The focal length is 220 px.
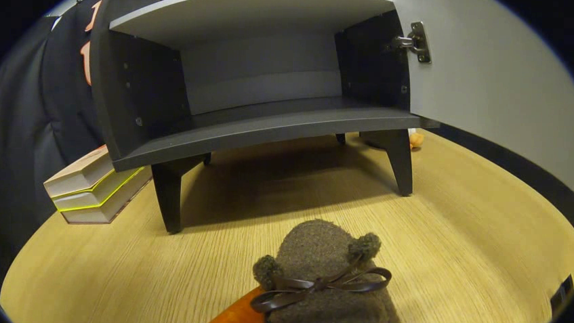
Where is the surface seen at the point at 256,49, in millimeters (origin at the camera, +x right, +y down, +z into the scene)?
(-56, -261, 388)

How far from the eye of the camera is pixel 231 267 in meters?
0.18

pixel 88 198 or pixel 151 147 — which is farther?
pixel 88 198

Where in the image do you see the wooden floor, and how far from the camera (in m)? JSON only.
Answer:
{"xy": [122, 281], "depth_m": 0.154}

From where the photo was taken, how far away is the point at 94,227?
0.829 ft

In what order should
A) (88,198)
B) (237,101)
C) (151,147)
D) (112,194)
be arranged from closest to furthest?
(151,147)
(88,198)
(112,194)
(237,101)

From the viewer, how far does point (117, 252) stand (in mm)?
197

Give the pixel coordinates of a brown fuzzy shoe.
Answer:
(321,281)

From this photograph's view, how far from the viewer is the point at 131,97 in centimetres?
20.3

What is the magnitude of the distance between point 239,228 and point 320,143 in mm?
303

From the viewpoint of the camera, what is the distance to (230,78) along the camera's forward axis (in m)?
0.41

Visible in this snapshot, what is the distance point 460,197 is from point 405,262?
16.3 cm

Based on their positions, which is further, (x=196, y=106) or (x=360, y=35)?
(x=196, y=106)

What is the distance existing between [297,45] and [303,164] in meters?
0.28

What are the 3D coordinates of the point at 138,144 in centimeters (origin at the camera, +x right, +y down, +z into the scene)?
(-16.7, -2.9, 21.2)

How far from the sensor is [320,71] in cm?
42.6

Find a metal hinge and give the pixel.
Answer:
(414, 42)

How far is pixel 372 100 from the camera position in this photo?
327mm

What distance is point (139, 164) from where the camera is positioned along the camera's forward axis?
18.4 centimetres

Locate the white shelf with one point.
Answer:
[250, 3]

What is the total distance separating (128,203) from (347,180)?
1.228 feet

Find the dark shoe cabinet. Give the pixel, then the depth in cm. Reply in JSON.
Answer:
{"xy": [257, 128], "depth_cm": 20.2}
